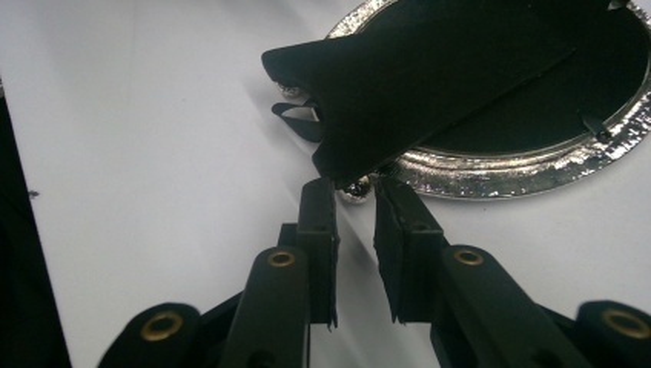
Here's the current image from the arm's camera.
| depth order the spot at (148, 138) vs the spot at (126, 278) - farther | The spot at (148, 138). |
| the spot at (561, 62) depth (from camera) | 0.15 m. |
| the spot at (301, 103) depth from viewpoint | 0.14 m. |
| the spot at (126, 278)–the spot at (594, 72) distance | 0.21 m. |
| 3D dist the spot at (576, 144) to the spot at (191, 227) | 0.15 m. |
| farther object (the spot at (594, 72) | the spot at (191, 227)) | The spot at (594, 72). |
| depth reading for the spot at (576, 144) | 0.13 m. |
